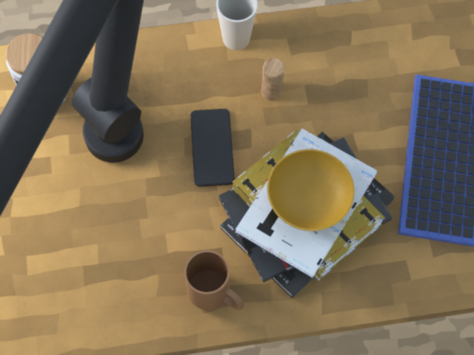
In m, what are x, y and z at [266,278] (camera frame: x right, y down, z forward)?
(0.047, 0.162, 1.400)

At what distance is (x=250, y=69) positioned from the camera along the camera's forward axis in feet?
5.166

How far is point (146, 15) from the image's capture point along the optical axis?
260.6 centimetres

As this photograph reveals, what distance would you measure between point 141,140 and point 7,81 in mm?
275

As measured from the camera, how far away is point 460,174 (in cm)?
148.4

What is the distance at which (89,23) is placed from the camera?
1.076 meters

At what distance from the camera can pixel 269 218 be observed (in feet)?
4.553

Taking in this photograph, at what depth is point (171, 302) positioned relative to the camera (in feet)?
4.641

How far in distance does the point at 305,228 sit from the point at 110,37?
1.343 feet

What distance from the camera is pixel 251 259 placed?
1.424m

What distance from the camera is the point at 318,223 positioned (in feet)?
4.501

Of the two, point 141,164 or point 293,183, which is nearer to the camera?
point 293,183

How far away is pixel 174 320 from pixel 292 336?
190mm

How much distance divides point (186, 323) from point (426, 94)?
57.9 cm

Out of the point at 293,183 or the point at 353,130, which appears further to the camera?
the point at 353,130

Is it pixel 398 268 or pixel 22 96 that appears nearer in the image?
pixel 22 96

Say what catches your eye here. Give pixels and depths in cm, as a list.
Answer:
- keyboard (440,163): 149.2 cm
- phone (212,147): 150.8 cm

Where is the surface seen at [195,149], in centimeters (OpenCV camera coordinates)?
(-7.2, -4.8, 150.6)
